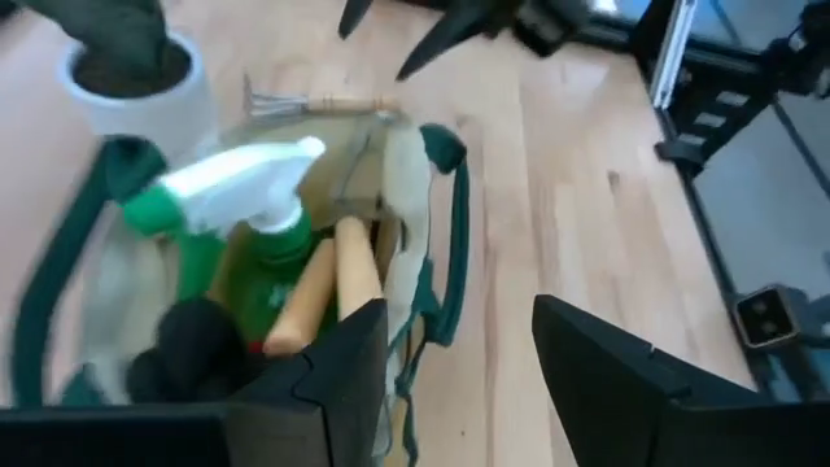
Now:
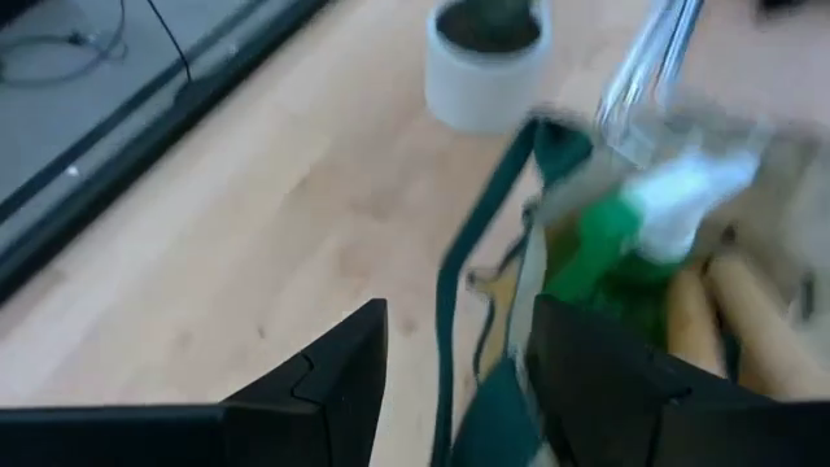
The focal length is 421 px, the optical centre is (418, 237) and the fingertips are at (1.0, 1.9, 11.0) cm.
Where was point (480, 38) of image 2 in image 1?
[125, 77]
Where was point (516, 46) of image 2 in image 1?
[173, 78]
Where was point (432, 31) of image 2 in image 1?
[68, 80]
